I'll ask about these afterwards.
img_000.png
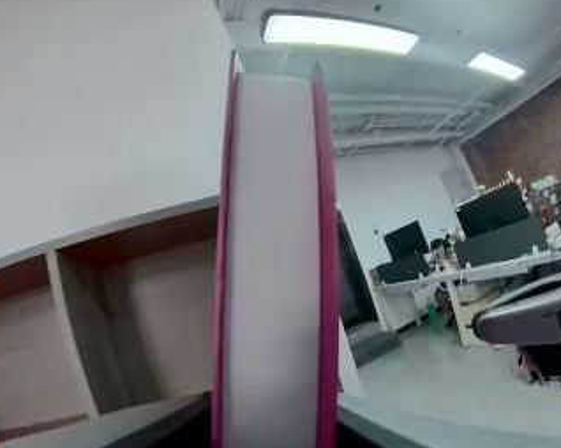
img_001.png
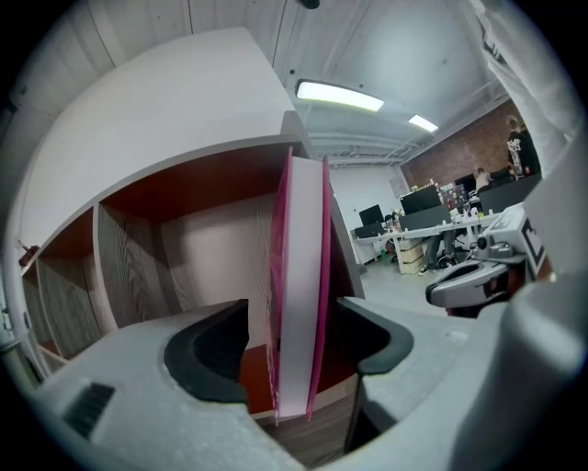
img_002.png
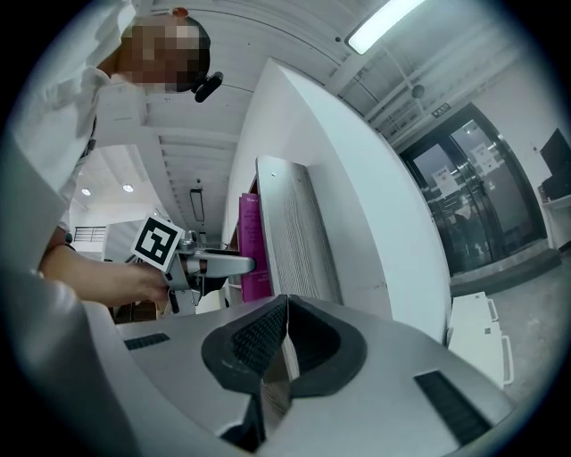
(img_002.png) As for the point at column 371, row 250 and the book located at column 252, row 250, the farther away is the book located at column 252, row 250.
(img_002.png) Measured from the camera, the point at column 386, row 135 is 67.5 inches away.
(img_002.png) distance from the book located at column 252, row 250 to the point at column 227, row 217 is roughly 82.7 inches
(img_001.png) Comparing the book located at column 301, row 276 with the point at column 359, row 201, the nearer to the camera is the book located at column 301, row 276.
